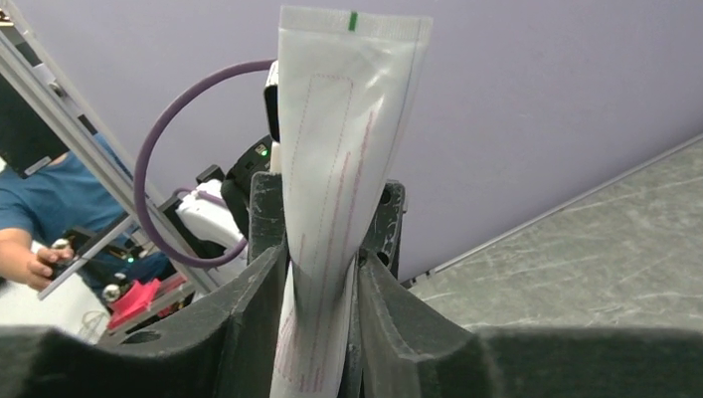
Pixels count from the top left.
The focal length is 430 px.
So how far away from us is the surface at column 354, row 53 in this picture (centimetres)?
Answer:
roughly 13.0 cm
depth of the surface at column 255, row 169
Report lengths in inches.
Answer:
roughly 12.0 in
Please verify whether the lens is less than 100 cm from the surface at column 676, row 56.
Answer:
yes
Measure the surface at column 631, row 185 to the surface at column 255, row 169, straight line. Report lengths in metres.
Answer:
roughly 0.690 m
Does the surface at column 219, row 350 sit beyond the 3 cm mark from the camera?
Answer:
yes
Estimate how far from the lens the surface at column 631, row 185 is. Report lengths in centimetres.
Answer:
roughly 73.6 cm
